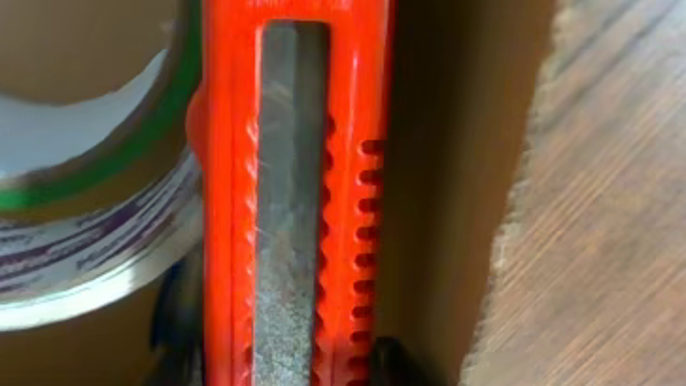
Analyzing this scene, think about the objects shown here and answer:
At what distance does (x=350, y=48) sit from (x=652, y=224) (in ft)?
0.534

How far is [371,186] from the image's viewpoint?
7.8 centimetres

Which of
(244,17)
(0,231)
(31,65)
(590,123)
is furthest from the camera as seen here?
(590,123)

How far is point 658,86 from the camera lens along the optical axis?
0.181 m

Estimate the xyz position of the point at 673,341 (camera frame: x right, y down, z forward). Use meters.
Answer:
(0.113, 0.050, 0.223)

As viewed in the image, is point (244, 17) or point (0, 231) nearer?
point (244, 17)

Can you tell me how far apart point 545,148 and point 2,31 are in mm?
152

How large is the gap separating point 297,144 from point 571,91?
12.5 cm

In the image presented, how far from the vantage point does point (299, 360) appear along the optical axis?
0.085m

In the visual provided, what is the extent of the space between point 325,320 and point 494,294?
13.2 centimetres

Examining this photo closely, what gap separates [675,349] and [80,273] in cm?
20.3

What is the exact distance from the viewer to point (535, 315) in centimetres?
20.9

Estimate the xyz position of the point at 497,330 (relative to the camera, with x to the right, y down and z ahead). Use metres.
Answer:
(0.050, 0.045, 0.210)

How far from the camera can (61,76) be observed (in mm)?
154

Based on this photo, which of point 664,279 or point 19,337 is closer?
point 19,337

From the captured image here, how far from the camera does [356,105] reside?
0.074m

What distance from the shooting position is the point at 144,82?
15.4 cm

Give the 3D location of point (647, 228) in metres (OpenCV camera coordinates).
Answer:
(0.095, 0.011, 0.201)

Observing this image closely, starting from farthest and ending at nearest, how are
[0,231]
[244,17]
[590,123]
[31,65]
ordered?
[590,123] → [31,65] → [0,231] → [244,17]

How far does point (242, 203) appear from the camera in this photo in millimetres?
77

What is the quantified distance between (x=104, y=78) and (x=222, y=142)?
97 mm

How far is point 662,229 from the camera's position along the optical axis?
20.3 cm

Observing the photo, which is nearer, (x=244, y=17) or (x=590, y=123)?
(x=244, y=17)
